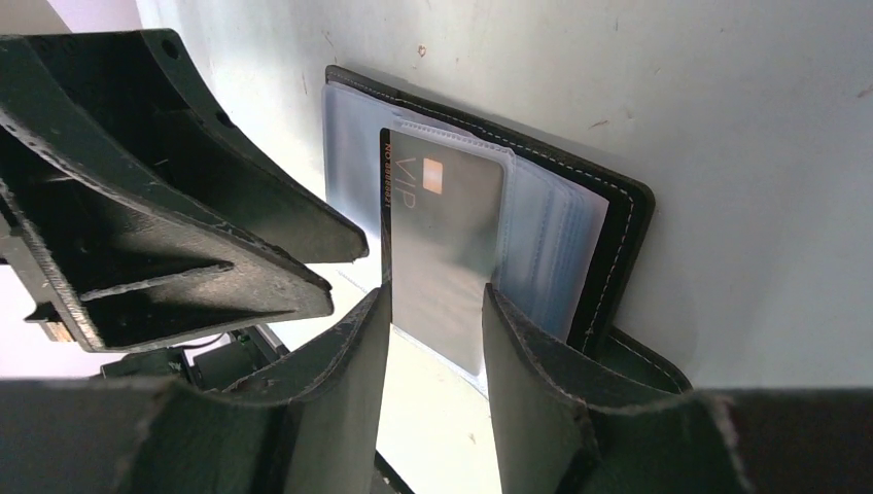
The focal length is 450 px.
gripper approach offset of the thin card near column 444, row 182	30 mm
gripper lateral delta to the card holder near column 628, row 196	46 mm to the right
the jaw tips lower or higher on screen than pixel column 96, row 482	higher
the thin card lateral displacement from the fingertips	3 mm to the right
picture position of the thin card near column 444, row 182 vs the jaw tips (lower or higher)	higher
